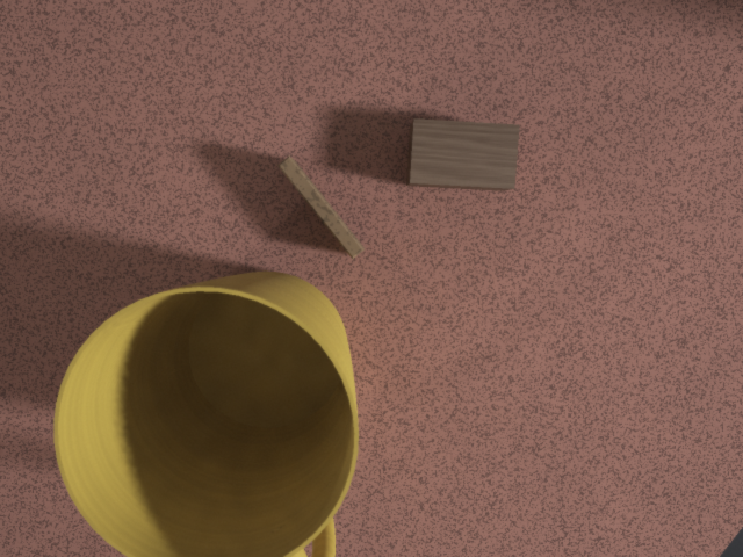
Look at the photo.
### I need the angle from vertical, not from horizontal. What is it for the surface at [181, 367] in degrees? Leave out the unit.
4

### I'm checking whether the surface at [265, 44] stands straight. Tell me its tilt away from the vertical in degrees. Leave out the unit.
90

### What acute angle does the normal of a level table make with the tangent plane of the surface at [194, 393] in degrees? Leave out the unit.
5

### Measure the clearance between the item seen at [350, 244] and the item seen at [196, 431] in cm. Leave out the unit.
2.3

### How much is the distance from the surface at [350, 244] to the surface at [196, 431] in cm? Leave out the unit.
11.3

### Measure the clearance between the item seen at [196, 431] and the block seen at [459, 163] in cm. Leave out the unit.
6.7

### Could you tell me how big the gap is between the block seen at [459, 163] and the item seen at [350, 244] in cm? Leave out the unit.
3.6

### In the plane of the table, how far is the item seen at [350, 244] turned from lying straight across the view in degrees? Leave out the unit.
52

